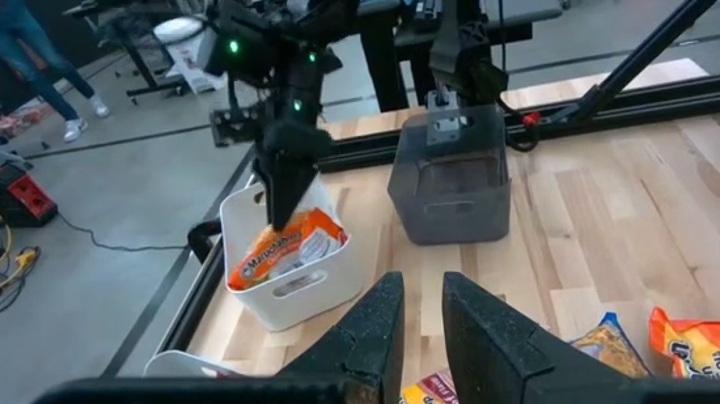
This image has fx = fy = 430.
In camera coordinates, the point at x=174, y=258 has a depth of 211.2 cm.
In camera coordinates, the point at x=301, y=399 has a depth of 3.5 cm.
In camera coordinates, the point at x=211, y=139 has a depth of 313.7 cm.
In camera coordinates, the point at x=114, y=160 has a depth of 329.3 cm.
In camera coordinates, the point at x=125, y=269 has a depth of 216.0 cm.
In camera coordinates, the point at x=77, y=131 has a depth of 394.9 cm.
